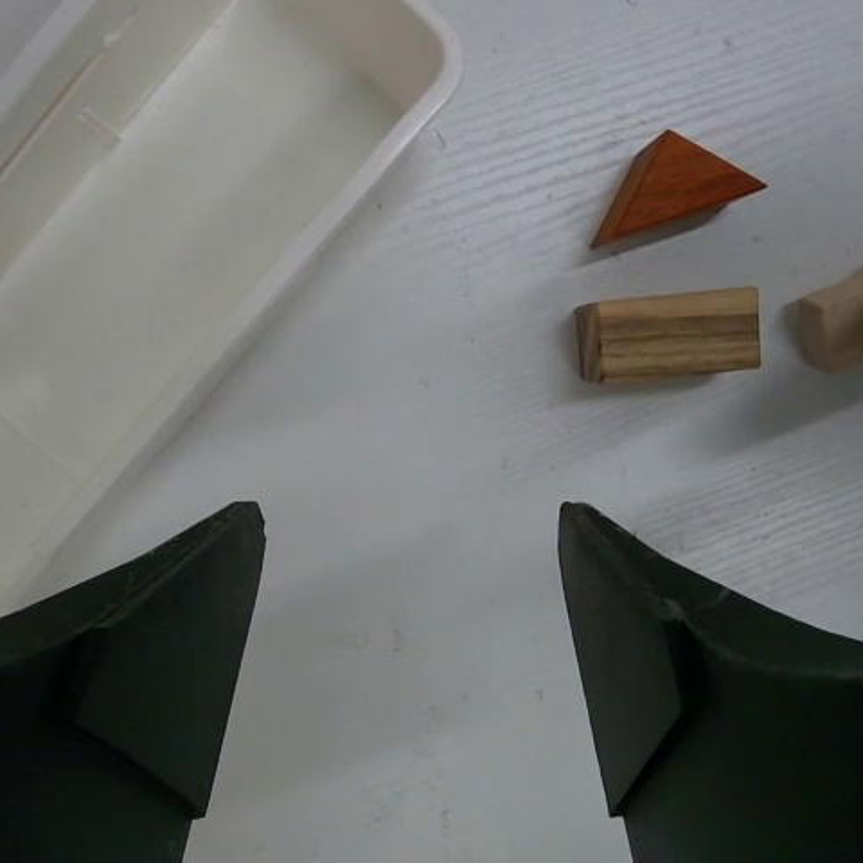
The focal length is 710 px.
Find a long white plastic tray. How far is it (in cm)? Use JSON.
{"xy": [101, 241], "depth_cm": 25.9}
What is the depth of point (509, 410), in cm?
28.0
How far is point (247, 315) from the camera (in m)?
0.210
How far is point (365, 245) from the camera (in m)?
0.268
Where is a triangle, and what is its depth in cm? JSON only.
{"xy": [676, 180], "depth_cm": 24.3}
